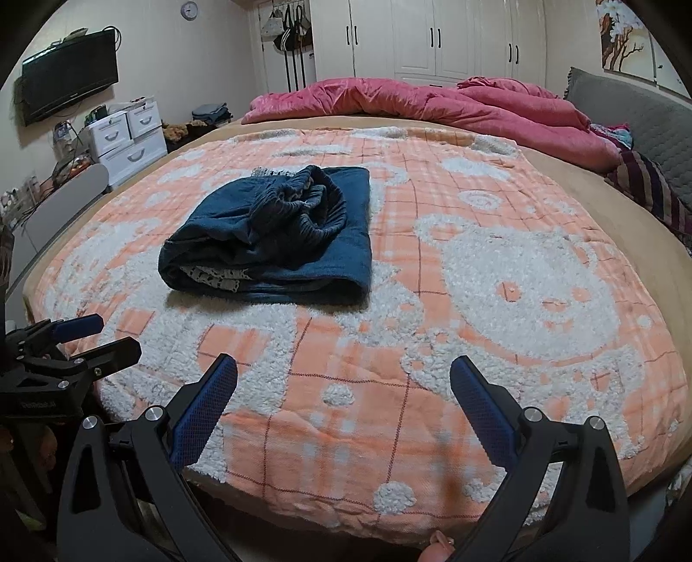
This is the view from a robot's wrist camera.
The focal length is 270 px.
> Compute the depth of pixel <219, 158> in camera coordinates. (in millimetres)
550 mm
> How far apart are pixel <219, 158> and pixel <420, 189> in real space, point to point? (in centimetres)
49.6 cm
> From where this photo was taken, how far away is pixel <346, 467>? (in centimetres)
12.2 cm
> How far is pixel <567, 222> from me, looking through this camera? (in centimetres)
27.2 cm
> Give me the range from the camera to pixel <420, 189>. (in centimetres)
34.0 cm
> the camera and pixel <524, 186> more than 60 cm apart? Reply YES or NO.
NO
